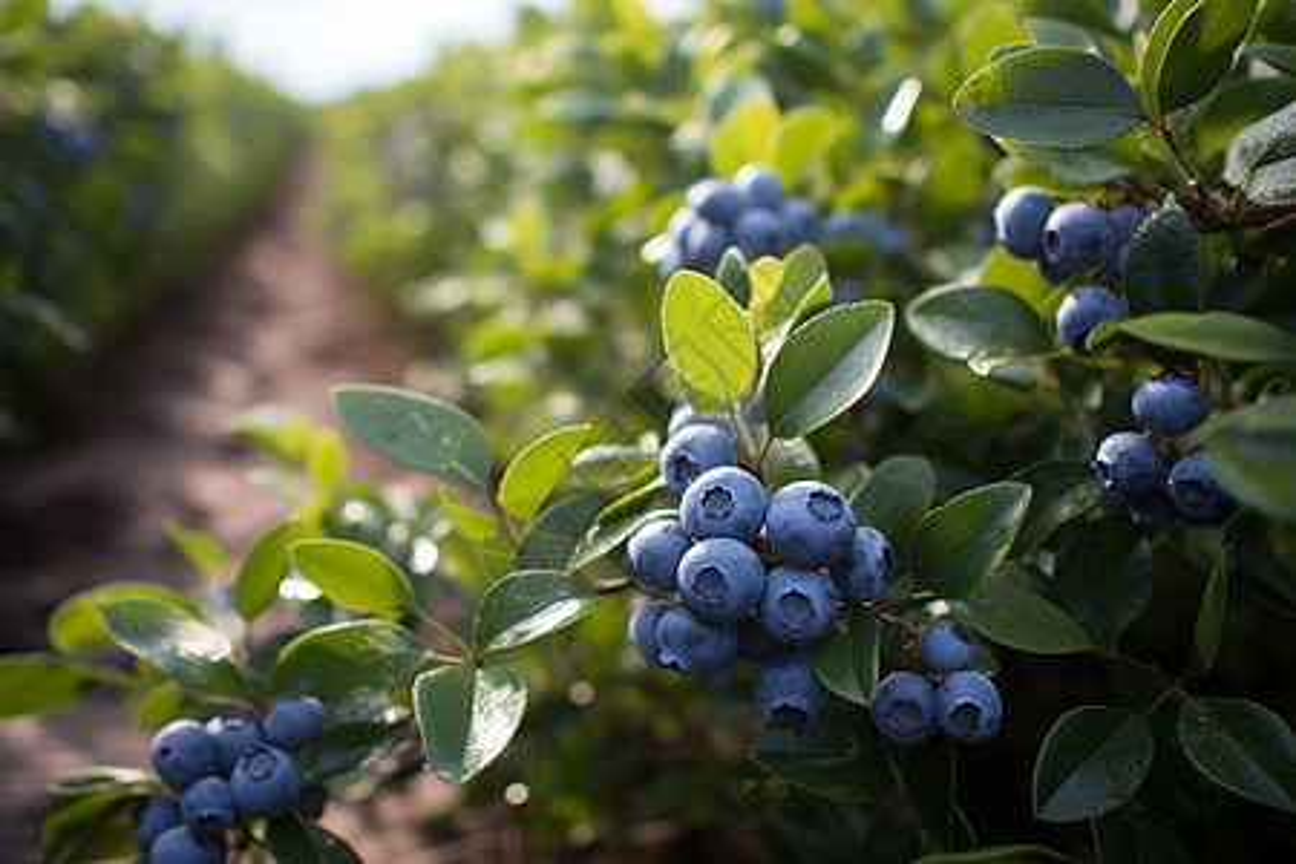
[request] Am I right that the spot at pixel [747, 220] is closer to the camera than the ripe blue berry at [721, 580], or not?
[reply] no
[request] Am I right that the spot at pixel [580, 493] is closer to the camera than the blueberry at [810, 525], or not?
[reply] no
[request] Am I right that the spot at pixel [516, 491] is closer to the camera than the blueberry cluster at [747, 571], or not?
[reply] no
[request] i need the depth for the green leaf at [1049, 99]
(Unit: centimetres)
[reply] Depth: 21.9 cm.
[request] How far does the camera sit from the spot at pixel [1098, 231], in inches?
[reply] 8.8 in.
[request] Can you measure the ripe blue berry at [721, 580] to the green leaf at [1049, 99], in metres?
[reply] 0.114 m
